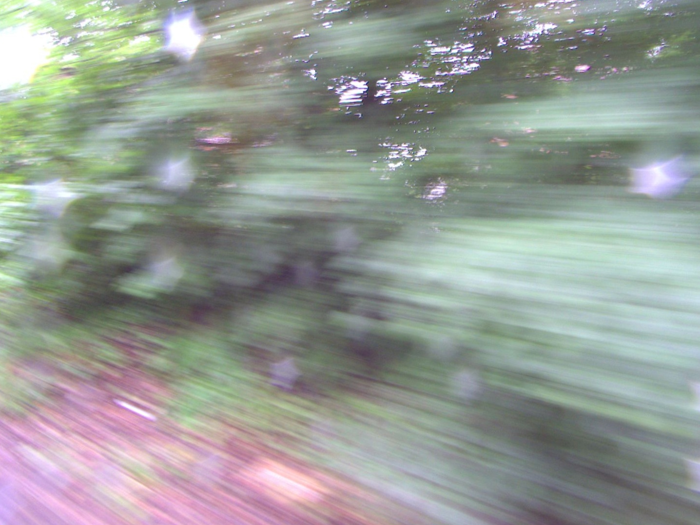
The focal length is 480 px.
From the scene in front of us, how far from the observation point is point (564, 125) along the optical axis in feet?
6.63

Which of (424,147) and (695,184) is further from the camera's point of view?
(424,147)

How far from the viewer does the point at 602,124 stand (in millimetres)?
1869

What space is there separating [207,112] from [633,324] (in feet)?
10.9

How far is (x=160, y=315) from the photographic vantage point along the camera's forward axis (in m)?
5.18

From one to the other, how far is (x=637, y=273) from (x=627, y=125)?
0.63 m

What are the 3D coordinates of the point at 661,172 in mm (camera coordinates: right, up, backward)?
(1477, 409, -2220)

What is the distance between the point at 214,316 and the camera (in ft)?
16.5

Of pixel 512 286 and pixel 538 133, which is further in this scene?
pixel 538 133

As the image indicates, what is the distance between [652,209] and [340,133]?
2291 mm

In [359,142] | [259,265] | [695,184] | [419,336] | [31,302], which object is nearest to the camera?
[695,184]

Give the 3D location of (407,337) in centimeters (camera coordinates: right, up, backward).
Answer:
(47, -58, -385)

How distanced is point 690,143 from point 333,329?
99.4 inches

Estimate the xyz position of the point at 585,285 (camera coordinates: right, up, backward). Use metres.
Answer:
(0.89, -0.08, -1.78)

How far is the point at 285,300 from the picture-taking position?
14.2 ft

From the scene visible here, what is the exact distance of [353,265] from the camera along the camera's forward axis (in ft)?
13.2

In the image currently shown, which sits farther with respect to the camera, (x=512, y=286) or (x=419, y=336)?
(x=419, y=336)

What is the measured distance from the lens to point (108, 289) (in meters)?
5.86

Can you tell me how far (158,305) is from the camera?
538cm

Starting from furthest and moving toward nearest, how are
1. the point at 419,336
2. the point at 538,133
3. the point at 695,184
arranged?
the point at 419,336, the point at 538,133, the point at 695,184

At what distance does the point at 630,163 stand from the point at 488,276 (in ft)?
4.67

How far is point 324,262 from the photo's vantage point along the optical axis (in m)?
3.95

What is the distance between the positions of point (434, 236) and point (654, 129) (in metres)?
1.65
